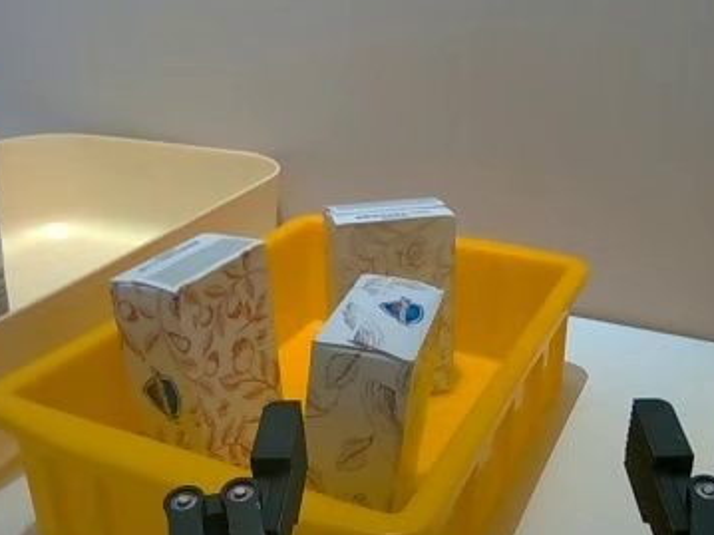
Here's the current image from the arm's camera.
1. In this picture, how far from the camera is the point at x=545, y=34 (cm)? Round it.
46 centimeters
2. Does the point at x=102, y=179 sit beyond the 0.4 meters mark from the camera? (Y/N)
Y
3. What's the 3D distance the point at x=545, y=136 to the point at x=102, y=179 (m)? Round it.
0.36 meters
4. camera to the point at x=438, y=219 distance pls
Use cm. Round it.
38 centimeters
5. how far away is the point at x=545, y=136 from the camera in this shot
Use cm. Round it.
48 centimeters
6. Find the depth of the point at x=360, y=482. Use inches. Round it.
11 inches
